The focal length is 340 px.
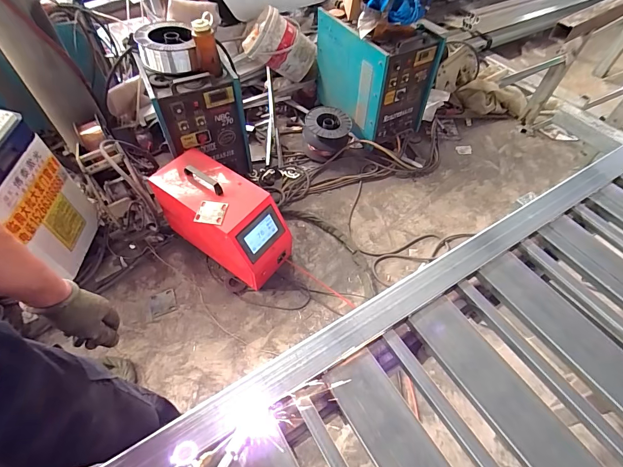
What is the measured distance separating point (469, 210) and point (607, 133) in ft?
3.028

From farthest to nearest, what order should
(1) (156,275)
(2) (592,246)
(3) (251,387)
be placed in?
(1) (156,275)
(2) (592,246)
(3) (251,387)

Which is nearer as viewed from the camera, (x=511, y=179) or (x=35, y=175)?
(x=35, y=175)

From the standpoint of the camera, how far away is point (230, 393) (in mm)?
456

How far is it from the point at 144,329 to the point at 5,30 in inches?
50.43

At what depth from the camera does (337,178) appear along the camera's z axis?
1925mm

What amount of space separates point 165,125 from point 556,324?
4.975ft

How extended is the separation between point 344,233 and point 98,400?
125.4cm

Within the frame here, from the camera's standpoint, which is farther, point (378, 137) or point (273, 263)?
point (378, 137)

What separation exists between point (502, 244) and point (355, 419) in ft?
1.281

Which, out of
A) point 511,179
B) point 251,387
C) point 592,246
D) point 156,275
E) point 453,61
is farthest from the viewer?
point 453,61

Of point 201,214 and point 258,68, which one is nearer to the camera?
point 201,214

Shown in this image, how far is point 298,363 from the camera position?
0.479m

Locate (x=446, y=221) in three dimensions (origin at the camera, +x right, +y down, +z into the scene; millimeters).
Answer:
(691, -63, 1741)

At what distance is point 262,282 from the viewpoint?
1.482 metres

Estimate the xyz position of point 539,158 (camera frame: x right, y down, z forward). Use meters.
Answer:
(1.351, -0.447, 2.022)

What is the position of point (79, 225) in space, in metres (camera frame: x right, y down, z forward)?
(-0.993, -0.035, 1.435)

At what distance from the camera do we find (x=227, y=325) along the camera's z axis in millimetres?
1411

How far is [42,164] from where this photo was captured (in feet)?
4.184

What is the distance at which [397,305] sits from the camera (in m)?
0.533

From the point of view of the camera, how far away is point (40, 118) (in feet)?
6.178

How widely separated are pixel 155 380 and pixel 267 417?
1.031m

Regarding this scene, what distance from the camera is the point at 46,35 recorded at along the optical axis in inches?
51.56
